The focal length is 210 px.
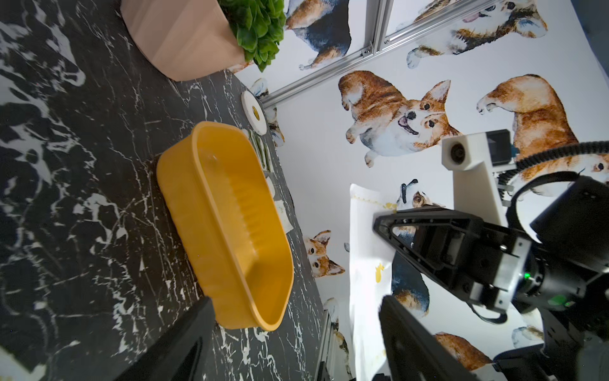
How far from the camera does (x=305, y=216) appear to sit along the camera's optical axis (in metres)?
0.748

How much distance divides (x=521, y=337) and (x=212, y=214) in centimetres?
87.3

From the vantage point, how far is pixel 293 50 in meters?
0.601

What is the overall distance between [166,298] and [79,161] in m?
0.131

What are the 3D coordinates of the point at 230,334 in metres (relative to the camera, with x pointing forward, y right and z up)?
(0.262, -0.083, -0.171)

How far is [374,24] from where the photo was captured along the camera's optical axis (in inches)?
22.83

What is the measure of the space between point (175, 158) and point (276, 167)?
456mm

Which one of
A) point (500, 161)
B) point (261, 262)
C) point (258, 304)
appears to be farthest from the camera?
point (261, 262)

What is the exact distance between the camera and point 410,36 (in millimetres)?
660

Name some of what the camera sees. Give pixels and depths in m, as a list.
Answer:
- box (185, 210): 0.215 m
- paper (366, 264): 0.197 m

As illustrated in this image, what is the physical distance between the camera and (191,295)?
225 millimetres

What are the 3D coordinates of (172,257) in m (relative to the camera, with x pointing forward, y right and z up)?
(0.217, -0.128, -0.068)

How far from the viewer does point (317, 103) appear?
750 millimetres

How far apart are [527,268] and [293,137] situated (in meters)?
0.667

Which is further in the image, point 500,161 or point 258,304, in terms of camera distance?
point 258,304

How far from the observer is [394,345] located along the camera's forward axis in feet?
0.279

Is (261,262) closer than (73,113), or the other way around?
(73,113)

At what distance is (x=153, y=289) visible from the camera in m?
0.190
